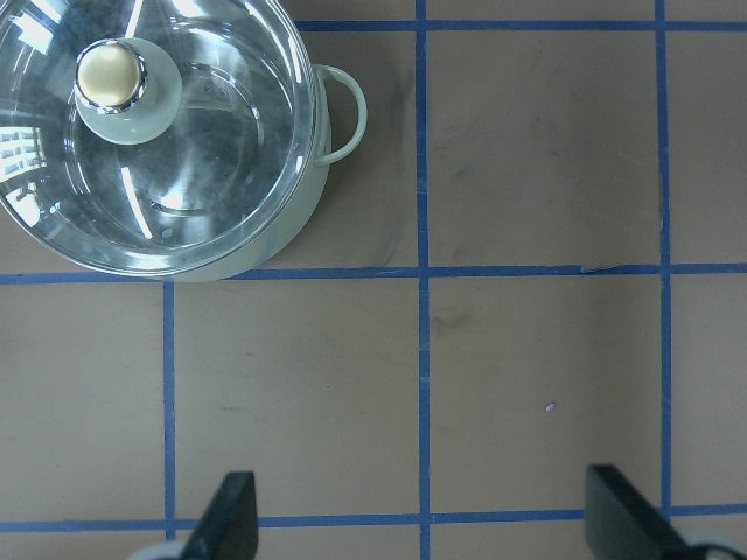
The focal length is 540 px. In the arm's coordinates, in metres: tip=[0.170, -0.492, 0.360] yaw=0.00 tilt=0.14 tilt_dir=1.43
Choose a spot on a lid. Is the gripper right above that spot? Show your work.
Lid: at (156, 117)
Going straight down, the gripper lands at: (383, 357)
Offset right in the picture ≈ -0.148 m
Offset up in the picture ≈ 0.173 m
Picture right, in the arm's axes = (cos(yaw), sin(yaw)) = (cos(0.00), sin(0.00)) = (1.000, 0.000)
Picture up, in the arm's axes = (-sin(yaw), cos(yaw)) = (0.000, 1.000)
Move = offset right * picture right + offset up * picture up = -0.148 * (1.000, 0.000) + 0.173 * (0.000, 1.000) = (-0.148, 0.173) m
Goal = tip + move = (0.170, -0.492) + (-0.148, 0.173) = (0.022, -0.319) m
Length of the move = sqrt((-0.148)^2 + 0.173^2) = 0.228 m
Lined up (within 0.02 m)? 0.228 >= 0.02, so no
